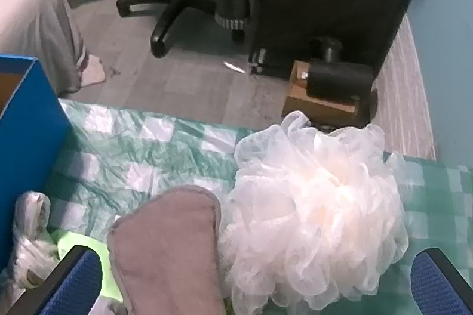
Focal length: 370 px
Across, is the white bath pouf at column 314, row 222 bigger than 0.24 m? No
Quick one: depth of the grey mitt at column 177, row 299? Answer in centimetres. It's roughly 23.9 cm from the lens.
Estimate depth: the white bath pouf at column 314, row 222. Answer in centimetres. The camera is 22.6 cm from the white bath pouf at column 314, row 222.
